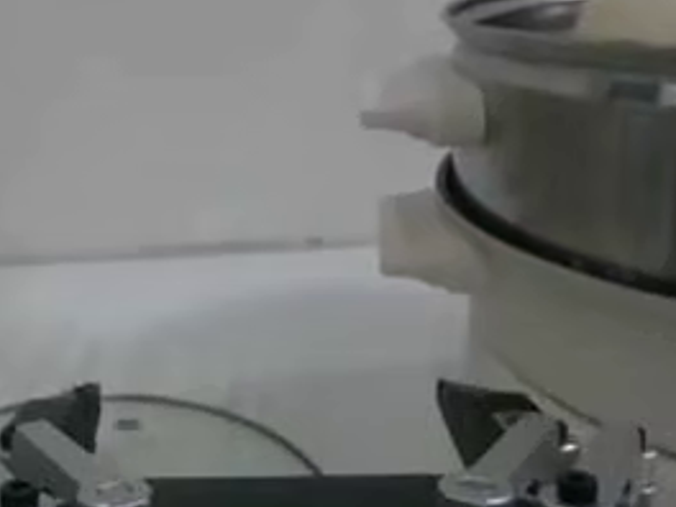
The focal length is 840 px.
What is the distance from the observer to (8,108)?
0.66 meters

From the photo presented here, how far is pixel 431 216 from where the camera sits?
357mm

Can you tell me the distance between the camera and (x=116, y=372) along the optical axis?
524 millimetres

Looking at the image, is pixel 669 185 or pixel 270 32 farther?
pixel 270 32

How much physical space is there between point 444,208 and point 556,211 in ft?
0.22

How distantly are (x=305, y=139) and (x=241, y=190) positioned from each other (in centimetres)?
6.8

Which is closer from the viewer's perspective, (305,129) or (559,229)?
(559,229)

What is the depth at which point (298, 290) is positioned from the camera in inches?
24.75

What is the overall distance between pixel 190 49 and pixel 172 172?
10.3 cm

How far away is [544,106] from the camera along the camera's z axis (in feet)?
0.91

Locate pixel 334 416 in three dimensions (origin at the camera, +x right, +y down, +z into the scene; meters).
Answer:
(-0.004, 0.089, 0.475)

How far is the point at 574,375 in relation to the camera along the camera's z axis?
11.94 inches

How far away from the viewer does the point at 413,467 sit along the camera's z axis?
1.418ft

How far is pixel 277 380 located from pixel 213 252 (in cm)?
22.0

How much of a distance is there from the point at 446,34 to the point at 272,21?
135 millimetres

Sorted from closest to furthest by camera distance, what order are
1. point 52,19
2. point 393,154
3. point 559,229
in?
1. point 559,229
2. point 52,19
3. point 393,154

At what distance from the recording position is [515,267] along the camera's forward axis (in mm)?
304

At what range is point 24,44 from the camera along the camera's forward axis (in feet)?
2.10

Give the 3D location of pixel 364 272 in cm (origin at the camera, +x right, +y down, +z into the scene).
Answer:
(1.9, 1.4, 65.5)

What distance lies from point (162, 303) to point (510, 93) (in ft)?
1.27

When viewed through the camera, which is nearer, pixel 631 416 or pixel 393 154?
pixel 631 416

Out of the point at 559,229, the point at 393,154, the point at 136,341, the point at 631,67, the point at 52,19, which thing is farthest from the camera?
the point at 393,154

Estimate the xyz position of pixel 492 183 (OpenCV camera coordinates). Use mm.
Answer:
(56, -26, 318)
